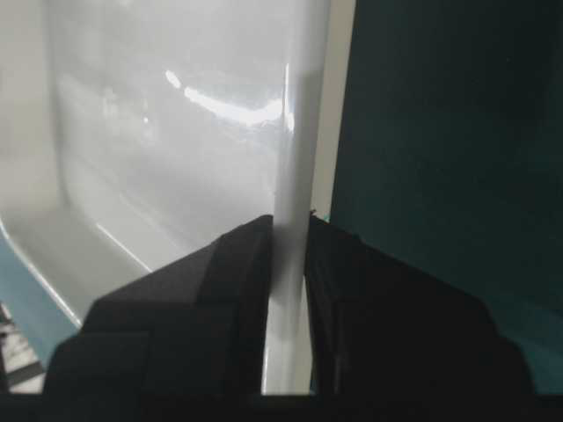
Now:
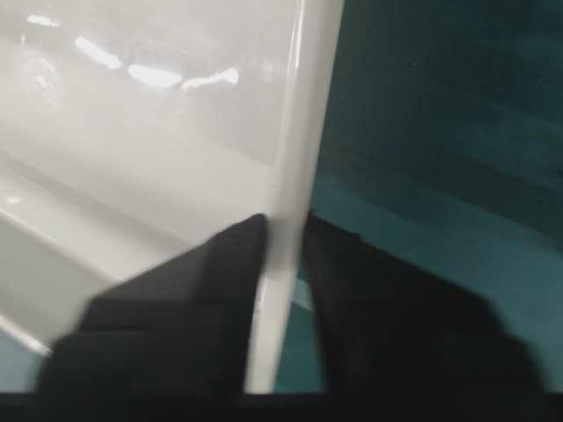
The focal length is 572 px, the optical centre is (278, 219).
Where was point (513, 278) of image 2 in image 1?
out of view
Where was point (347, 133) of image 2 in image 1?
[459, 151]
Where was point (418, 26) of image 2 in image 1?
[544, 17]
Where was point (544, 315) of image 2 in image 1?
out of view
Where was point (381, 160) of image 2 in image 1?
[496, 184]
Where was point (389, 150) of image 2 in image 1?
[506, 172]
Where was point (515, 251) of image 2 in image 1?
out of view
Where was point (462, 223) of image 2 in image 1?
out of view
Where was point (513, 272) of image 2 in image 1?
out of view
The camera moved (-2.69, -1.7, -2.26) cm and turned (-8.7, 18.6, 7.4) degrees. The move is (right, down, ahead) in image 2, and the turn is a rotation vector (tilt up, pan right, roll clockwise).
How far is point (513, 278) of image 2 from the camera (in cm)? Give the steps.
Same point in image 1: out of view, so can't triangulate
Estimated depth ≈ 16.5 cm
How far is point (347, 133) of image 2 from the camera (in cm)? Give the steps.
Same point in image 1: (459, 151)
Lens distortion: small
Without the rotation = (459, 151) rotated by (8.7, -18.6, -7.4) degrees = (255, 54)
Shift in x = 255 - 347 = -92 px
Pixels from centre = 255 - 278 = -23 px
Depth = (focal length × move right - pixels from centre × move ahead) / shift = (572 × (-2.69) - (-23) × (-2.26)) / (-92) = (-1538.68 - 51.98) / (-92) = -1590.66 / (-92) = 17.3 cm
